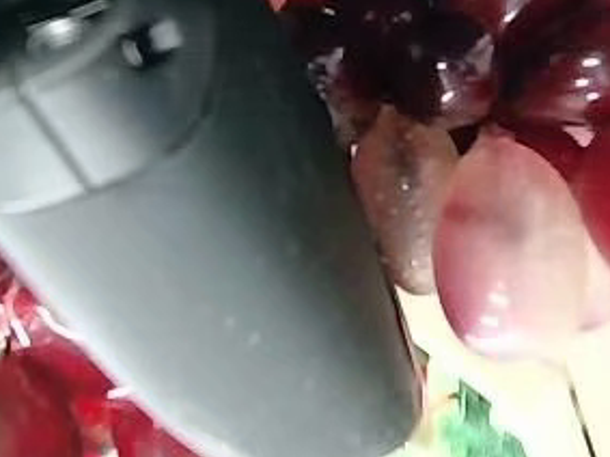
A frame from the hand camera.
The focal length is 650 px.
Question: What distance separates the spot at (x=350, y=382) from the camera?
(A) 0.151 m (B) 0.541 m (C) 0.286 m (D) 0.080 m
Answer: D

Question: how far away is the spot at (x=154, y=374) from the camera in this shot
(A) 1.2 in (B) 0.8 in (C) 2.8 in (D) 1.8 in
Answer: C

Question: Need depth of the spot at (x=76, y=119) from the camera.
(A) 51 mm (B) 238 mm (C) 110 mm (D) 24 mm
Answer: A

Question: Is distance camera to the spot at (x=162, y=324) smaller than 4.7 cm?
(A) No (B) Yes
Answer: A

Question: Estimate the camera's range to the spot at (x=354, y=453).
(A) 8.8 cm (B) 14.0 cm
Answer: A

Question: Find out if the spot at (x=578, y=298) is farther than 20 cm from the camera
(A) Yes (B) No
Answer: B

